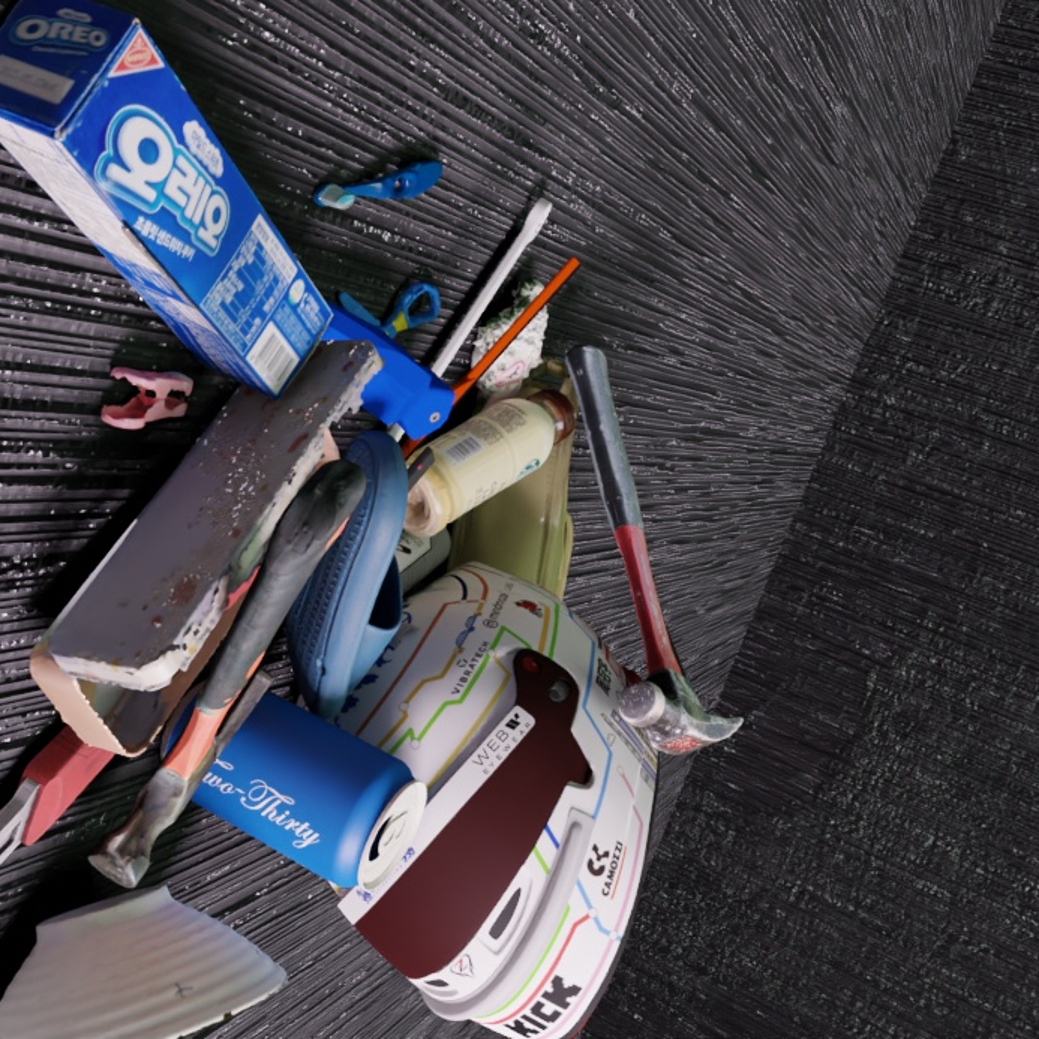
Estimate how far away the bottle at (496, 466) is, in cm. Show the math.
Edge pixels: (404, 518), (575, 409)
Actual size parallel to the image plane: about 14.3 cm
Apparent size = sqrt((575 - 404)^2 + (518 - 409)^2) = 203 px
Focal length: about 1380 px
Depth = focal length * actual size / apparent size = 1380 * 14.3 / 203 = 97.2 cm
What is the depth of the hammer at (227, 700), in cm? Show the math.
Edge pixels: (350, 463), (116, 884)
Actual size parallel to the image plane: about 22.2 cm
Apparent size = sqrt((350 - 116)^2 + (884 - 463)^2) = 482 px
Depth = focal length * actual size / apparent size = 1380 * 22.2 / 482 = 63.6 cm
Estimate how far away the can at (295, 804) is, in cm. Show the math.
Edge pixels: (224, 743), (405, 850)
Actual size parallel to the image plane: about 12.3 cm
Apparent size = sqrt((405 - 224)^2 + (850 - 743)^2) = 210 px
Depth = focal length * actual size / apparent size = 1380 * 12.3 / 210 = 80.8 cm
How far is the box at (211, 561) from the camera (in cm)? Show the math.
Edge pixels: (355, 341), (85, 744)
Actual size parallel to the image plane: about 23.9 cm
Apparent size = sqrt((355 - 85)^2 + (744 - 341)^2) = 485 px
Depth = focal length * actual size / apparent size = 1380 * 23.9 / 485 = 68.0 cm
